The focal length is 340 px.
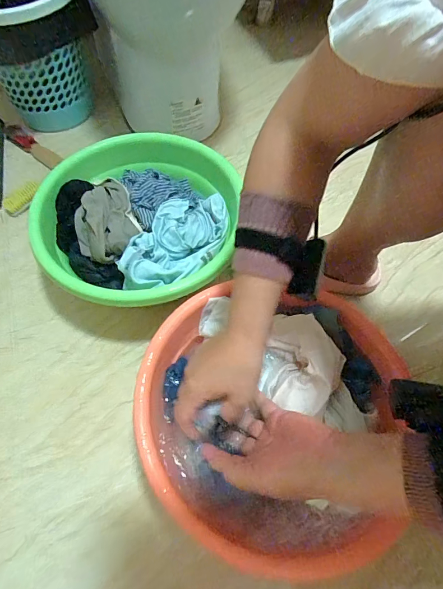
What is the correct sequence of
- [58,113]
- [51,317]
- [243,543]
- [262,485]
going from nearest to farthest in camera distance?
1. [262,485]
2. [243,543]
3. [51,317]
4. [58,113]

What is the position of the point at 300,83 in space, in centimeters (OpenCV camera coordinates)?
(6.7, -18.6, 29.7)

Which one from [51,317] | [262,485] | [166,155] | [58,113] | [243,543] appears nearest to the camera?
[262,485]

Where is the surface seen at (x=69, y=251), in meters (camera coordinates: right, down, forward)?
(-0.266, -0.076, 0.558)

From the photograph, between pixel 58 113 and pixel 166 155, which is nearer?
pixel 166 155

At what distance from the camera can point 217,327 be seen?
1.641 feet

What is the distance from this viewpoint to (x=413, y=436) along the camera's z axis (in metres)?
0.31

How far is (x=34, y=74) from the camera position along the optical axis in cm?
67.0

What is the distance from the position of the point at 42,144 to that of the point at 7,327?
475 mm

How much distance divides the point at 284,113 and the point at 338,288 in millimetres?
383

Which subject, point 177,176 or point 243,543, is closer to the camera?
point 243,543

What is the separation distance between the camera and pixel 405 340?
61.9 cm

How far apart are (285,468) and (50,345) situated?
0.43m

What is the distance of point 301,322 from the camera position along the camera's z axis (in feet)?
1.57

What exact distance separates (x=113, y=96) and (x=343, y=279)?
69.7 centimetres

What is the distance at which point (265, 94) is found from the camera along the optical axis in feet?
3.06

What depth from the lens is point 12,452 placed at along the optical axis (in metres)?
0.48

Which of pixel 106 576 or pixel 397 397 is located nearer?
pixel 397 397

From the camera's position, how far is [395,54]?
200 mm

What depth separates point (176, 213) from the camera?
579 millimetres

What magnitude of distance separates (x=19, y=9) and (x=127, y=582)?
921mm

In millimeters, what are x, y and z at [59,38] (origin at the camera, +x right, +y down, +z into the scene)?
(-336, -529, 647)

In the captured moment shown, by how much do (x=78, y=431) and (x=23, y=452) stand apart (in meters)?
0.08
